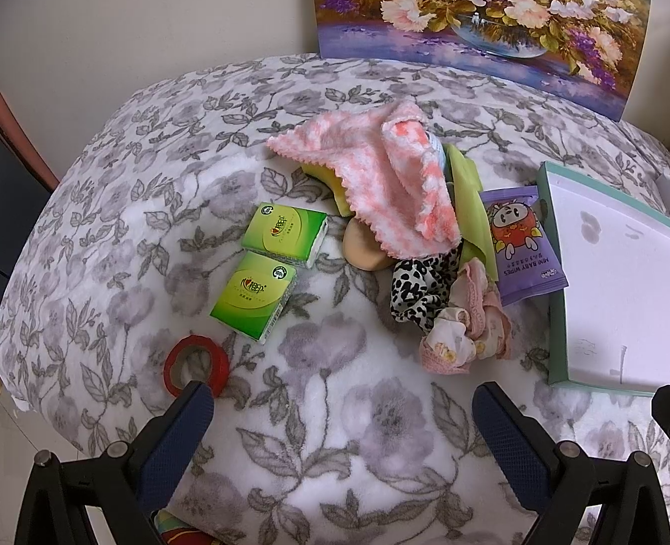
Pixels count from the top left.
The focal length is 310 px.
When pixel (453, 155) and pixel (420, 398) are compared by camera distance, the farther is pixel (453, 155).
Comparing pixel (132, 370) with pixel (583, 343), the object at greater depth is pixel (132, 370).
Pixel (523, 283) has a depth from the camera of 21.6 cm.
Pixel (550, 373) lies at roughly 19.1 cm from the camera.
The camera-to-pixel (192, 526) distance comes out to 16.4 cm.
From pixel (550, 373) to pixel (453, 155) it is 20.3 cm.
